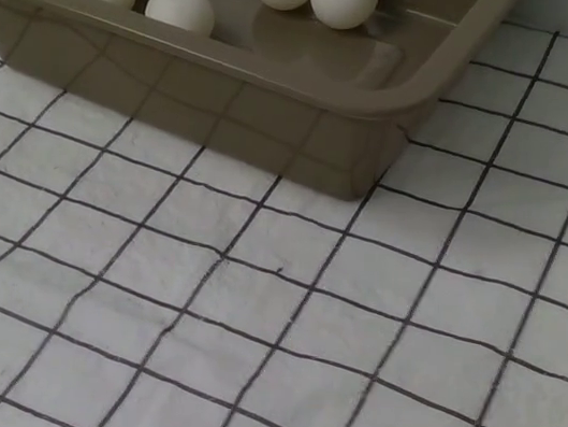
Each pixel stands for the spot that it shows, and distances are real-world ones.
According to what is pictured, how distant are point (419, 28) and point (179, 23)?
0.501 feet

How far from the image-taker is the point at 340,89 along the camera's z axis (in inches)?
17.28

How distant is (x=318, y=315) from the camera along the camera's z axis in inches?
18.19

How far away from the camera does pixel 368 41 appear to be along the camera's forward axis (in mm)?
612

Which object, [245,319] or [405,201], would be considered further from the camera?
[405,201]

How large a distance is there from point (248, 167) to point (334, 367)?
14.2 cm

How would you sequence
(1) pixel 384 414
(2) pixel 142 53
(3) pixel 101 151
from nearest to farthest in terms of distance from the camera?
1. (1) pixel 384 414
2. (2) pixel 142 53
3. (3) pixel 101 151

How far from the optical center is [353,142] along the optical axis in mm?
469

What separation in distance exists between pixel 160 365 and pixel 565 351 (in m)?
0.18

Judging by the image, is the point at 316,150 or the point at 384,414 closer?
the point at 384,414

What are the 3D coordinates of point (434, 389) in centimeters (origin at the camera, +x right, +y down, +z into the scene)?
(6.7, 7.8, 43.2)

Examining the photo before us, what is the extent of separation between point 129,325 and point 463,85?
0.838ft

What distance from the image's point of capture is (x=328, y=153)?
1.591ft

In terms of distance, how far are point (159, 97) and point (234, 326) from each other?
140 millimetres

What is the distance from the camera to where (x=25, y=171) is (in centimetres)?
53.1

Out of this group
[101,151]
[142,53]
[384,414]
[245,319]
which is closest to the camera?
[384,414]

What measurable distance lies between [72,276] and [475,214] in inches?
8.19

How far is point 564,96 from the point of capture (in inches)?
22.83

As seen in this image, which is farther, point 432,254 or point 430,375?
point 432,254

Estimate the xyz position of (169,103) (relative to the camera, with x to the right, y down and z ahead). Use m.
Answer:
(-0.062, -0.059, 0.526)

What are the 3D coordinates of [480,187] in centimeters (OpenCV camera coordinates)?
(10.4, -1.3, 52.6)

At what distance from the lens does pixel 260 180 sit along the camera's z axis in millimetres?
530

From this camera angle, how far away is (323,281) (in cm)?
47.8
